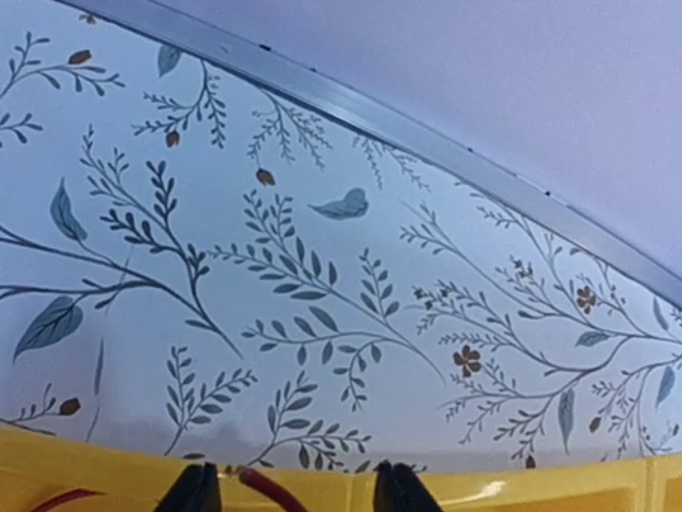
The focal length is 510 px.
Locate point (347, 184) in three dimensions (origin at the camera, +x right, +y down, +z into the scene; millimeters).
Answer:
(3, -33, 233)

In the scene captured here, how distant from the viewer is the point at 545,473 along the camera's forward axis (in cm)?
14.2

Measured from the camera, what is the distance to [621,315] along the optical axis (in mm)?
280

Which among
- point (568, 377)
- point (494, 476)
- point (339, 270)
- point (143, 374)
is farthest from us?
point (568, 377)

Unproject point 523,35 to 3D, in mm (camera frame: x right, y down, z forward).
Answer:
(82, -96, 203)

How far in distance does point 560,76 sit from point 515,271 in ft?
0.33

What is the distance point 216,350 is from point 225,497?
0.09 m

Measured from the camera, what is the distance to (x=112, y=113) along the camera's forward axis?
0.20 m

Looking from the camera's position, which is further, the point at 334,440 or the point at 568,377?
the point at 568,377

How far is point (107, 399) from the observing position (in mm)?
172

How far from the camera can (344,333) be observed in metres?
0.21

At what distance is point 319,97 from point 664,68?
16.9 centimetres

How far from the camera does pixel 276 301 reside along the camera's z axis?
0.21 metres

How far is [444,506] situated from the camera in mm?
127

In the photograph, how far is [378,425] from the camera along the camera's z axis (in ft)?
0.68

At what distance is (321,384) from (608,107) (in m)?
0.19

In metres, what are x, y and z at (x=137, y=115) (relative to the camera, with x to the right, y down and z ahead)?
(-0.088, -0.061, 0.204)

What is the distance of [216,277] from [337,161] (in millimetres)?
79

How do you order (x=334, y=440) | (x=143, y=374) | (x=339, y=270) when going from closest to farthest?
(x=143, y=374), (x=334, y=440), (x=339, y=270)

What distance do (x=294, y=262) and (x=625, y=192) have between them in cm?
20.5

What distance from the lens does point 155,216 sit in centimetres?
19.6

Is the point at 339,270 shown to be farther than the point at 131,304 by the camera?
Yes

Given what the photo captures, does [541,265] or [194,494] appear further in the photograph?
[541,265]
